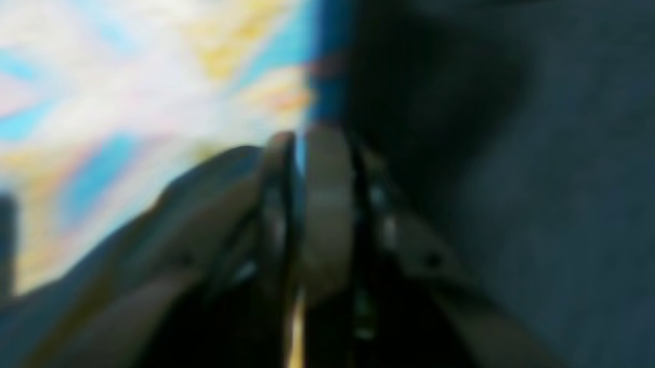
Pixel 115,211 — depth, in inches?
4.4 inches from the camera.

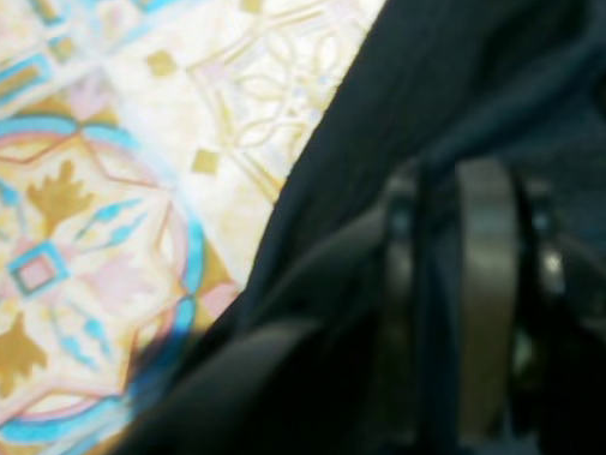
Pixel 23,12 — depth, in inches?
8.6 inches from the camera.

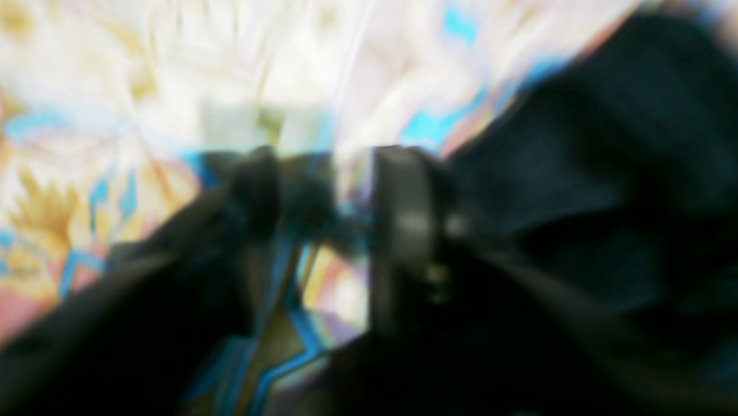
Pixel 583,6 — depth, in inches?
5.2 inches from the camera.

